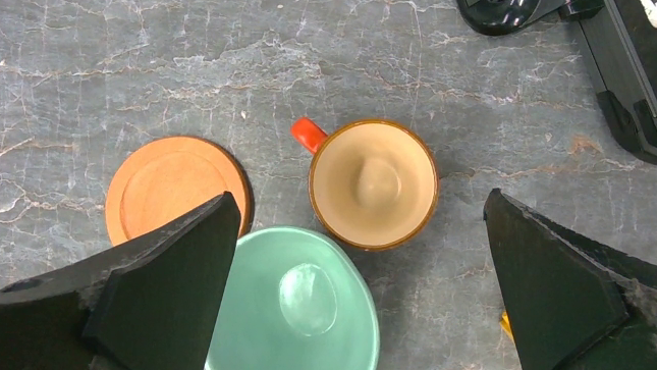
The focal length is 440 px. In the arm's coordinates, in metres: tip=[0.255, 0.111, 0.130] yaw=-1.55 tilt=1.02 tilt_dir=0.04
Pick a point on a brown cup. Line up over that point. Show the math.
Brown cup: pixel (372, 179)
Going straight down, the gripper lands at: (368, 205)
Offset right in the picture ≈ 0.002 m
Offset up in the picture ≈ 0.013 m
Picture right, in the arm's axes = (cos(yaw), sin(yaw)) = (cos(-1.55), sin(-1.55)) = (0.021, -1.000)
Picture up, in the arm's axes = (-sin(yaw), cos(yaw)) = (1.000, 0.021)
Move = offset right × picture right + offset up × picture up = 0.002 × (0.021, -1.000) + 0.013 × (1.000, 0.021) = (0.013, -0.002) m
New position = tip + move = (0.255, 0.111) + (0.013, -0.002) = (0.268, 0.109) m
Distance to move = √(0.013² + (-0.002)²) = 0.013 m
Lined up to begin with (within 0.02 m)? 0.013 < 0.02, so yes
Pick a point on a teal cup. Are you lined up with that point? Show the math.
Teal cup: pixel (293, 348)
Going straight down, the gripper lands at: (368, 205)
Offset right in the picture ≈ -0.045 m
Offset up in the picture ≈ -0.081 m
Picture right, in the arm's axes = (cos(yaw), sin(yaw)) = (cos(-1.55), sin(-1.55)) = (0.021, -1.000)
Picture up, in the arm's axes = (-sin(yaw), cos(yaw)) = (1.000, 0.021)
Move = offset right × picture right + offset up × picture up = -0.045 × (0.021, -1.000) + (-0.081) × (1.000, 0.021) = (-0.082, 0.043) m
New position = tip + move = (0.255, 0.111) + (-0.082, 0.043) = (0.173, 0.154) m
Distance to move = √((-0.082)² + 0.043²) = 0.093 m
Lined up (within 0.02 m)? 0.093 ≥ 0.02, so no
